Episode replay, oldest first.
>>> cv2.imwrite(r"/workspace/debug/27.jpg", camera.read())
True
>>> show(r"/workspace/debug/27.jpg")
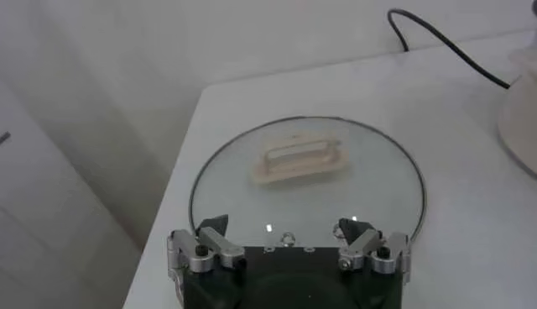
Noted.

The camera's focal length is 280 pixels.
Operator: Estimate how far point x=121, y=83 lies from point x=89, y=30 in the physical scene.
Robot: 11.5 centimetres
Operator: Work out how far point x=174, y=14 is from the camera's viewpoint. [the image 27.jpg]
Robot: 53.4 centimetres
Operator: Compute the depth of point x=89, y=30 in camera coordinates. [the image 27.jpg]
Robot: 54.3 centimetres
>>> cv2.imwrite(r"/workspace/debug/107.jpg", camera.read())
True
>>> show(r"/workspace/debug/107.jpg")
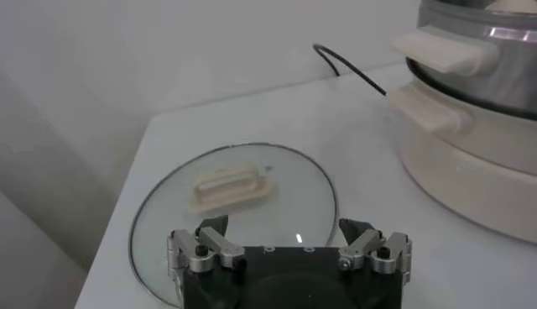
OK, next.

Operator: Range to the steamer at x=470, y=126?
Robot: 25.7 centimetres
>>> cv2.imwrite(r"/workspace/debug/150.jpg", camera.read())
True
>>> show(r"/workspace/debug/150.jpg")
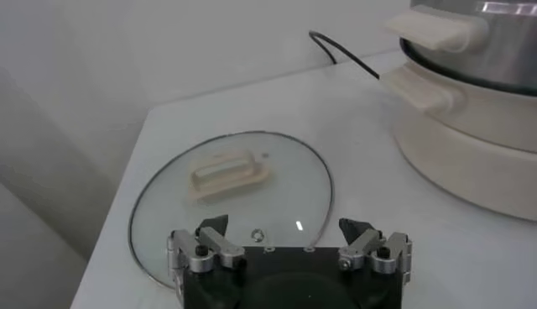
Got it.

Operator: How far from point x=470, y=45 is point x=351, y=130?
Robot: 24.2 centimetres
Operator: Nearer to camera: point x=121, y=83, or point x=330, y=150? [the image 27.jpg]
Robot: point x=330, y=150
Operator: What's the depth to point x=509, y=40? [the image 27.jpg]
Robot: 56.0 centimetres
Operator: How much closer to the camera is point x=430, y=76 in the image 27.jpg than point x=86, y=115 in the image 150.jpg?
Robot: 13.7 centimetres
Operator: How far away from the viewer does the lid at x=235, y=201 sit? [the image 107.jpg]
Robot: 35.2 centimetres
